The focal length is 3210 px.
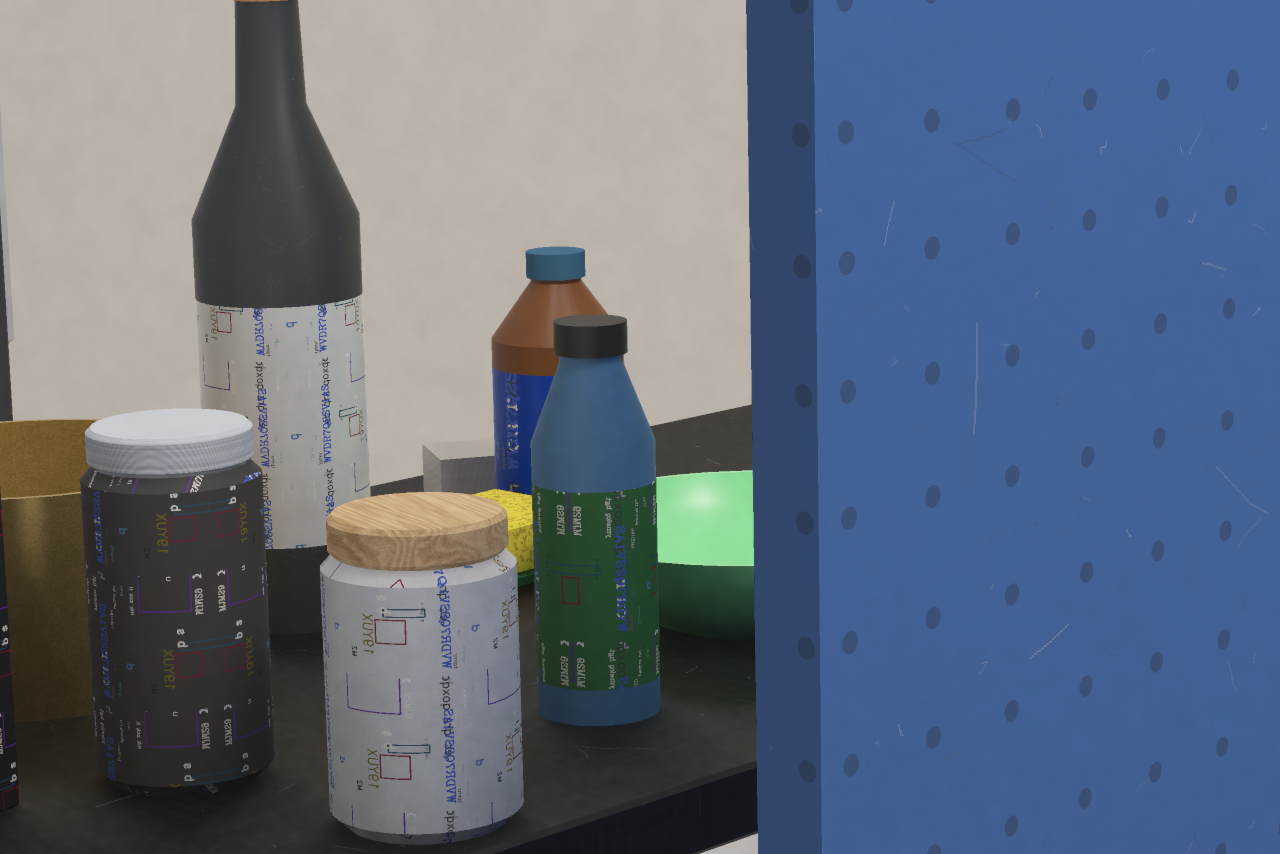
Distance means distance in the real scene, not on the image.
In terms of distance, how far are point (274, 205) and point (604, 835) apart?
0.37 m

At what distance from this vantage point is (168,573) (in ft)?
3.94

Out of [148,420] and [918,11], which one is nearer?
[918,11]

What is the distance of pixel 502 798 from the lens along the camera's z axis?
117.1 centimetres

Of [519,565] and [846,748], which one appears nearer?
[846,748]

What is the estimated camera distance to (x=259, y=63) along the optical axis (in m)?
1.43

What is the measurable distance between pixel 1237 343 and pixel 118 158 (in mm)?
3476

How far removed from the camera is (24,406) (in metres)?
4.31

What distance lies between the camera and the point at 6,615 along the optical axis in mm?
1205

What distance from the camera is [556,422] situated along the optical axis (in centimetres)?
129.1

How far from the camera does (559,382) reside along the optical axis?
4.249 ft

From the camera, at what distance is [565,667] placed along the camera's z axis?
1305 millimetres

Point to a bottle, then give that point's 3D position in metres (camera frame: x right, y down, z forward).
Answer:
(595, 534), at (-0.018, 0.043, 1.290)

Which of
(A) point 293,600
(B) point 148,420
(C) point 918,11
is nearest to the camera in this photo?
(C) point 918,11

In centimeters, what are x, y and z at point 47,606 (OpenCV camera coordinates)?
(-24.4, 7.4, 132.1)

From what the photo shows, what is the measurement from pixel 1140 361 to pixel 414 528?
0.41m

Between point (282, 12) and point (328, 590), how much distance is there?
0.37 m

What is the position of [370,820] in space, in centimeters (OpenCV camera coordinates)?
(-9.7, 14.2, 116.2)
